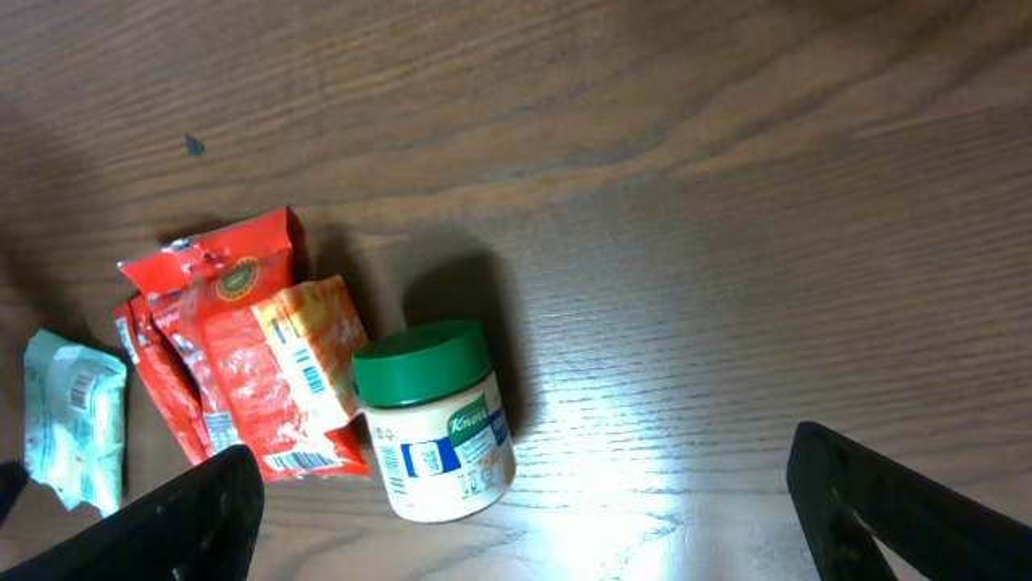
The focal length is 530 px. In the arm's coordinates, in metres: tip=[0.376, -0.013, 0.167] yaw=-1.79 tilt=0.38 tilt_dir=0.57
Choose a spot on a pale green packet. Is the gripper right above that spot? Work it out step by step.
Pale green packet: pixel (73, 373)
Going straight down, the gripper lands at: (609, 301)
Gap right in the image ≈ -0.360 m
Gap up in the image ≈ -0.068 m
Image right, in the arm's axes = (cos(yaw), sin(yaw)) = (cos(-1.79), sin(-1.79)) = (-0.217, -0.976)
Image up, in the arm's axes = (-sin(yaw), cos(yaw)) = (0.976, -0.217)
Move = gap right × image right + gap up × image up = -0.360 × (-0.217, -0.976) + (-0.068) × (0.976, -0.217) = (0.012, 0.366) m
New position = tip + move = (0.376, -0.013) + (0.012, 0.366) = (0.388, 0.353) m
Length of the move = √(0.012² + 0.366²) = 0.366 m
Lined up (within 0.02 m)? 0.366 ≥ 0.02, so no
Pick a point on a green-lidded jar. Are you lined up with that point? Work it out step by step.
Green-lidded jar: pixel (424, 370)
Going straight down, the gripper lands at: (609, 301)
Gap right in the image ≈ -0.075 m
Gap up in the image ≈ -0.024 m
Image right, in the arm's axes = (cos(yaw), sin(yaw)) = (cos(-1.79), sin(-1.79)) = (-0.217, -0.976)
Image up, in the arm's axes = (-sin(yaw), cos(yaw)) = (0.976, -0.217)
Move = gap right × image right + gap up × image up = -0.075 × (-0.217, -0.976) + (-0.024) × (0.976, -0.217) = (-0.007, 0.078) m
New position = tip + move = (0.376, -0.013) + (-0.007, 0.078) = (0.369, 0.065) m
Length of the move = √((-0.007)² + 0.078²) = 0.078 m
Lined up (within 0.02 m)? 0.078 ≥ 0.02, so no
